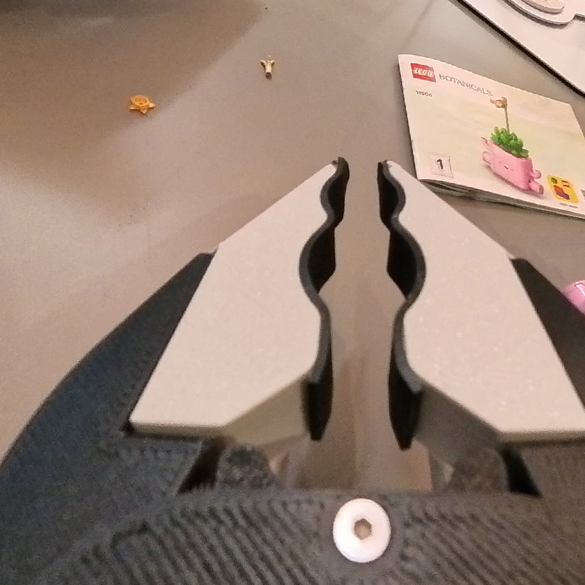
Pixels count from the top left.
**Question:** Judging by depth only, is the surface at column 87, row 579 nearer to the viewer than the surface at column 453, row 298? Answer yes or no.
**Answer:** yes

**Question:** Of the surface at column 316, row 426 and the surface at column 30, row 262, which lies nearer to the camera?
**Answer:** surface at column 316, row 426

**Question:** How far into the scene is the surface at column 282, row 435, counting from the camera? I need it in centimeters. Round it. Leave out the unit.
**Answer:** 8

